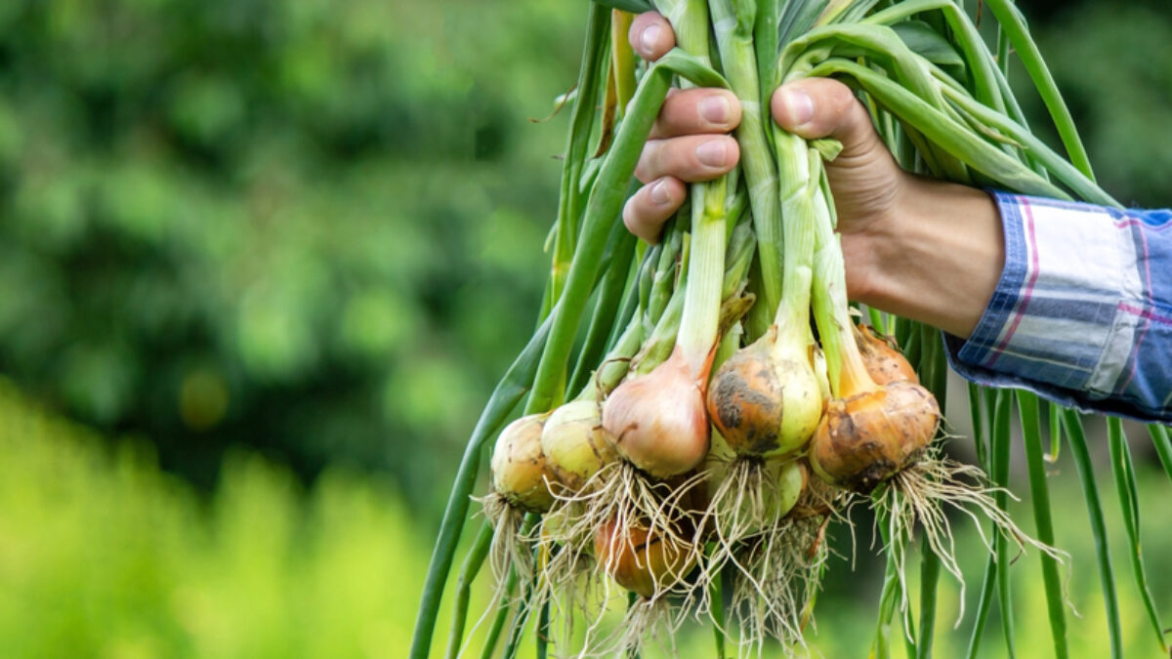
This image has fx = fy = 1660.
Question: How wide must the gripper open to fit around the green stem seen at [606, 218]? [m]
Answer: Around 0.012 metres.

Question: open gripper how much for the onion seen at [766, 398]? [m]
Answer: Around 0.052 metres.

Question: For a two-finger grasp, how wide is the onion neck seen at [834, 307]? [m]
Answer: Around 0.015 metres.

Question: Whats the length of the onion neck seen at [834, 307]
[m]
Answer: Around 0.095 metres.

Question: What's the distance to the green stem seen at [606, 218] from the camera position? [m]
Answer: Around 0.720 metres.

